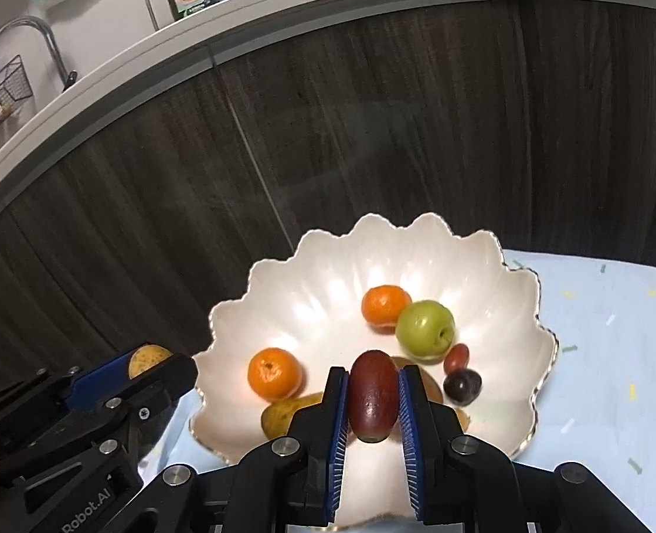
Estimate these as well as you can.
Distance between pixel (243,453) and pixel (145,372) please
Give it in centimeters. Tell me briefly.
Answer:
Straight-line distance, pixel (243,453) to pixel (145,372): 13.5 cm.
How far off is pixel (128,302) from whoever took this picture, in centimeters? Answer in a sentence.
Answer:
From the viewpoint of this photo, pixel (128,302) is 53.8 cm away.
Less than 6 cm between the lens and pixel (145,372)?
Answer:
no
